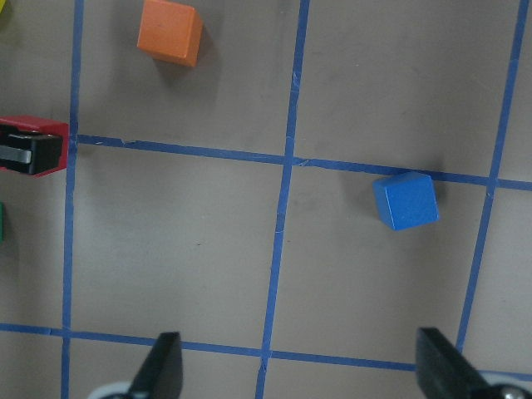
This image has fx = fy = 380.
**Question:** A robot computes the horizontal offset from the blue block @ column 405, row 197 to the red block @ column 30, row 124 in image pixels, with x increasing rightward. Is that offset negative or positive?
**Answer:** Negative

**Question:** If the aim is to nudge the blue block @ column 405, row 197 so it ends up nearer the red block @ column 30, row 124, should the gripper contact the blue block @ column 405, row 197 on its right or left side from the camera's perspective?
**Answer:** Right

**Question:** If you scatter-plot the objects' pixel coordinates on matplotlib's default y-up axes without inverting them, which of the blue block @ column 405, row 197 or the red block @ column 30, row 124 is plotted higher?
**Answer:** The blue block

